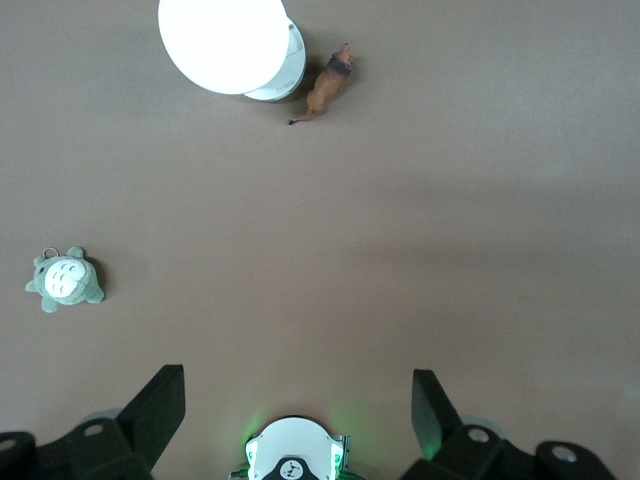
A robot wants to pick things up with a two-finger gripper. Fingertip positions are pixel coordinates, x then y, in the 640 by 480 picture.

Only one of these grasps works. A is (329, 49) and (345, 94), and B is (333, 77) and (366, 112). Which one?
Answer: A

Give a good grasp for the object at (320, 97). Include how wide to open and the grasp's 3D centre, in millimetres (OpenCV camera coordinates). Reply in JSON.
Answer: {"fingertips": [[312, 72], [343, 97]], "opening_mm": 53, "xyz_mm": [7, -220, 535]}

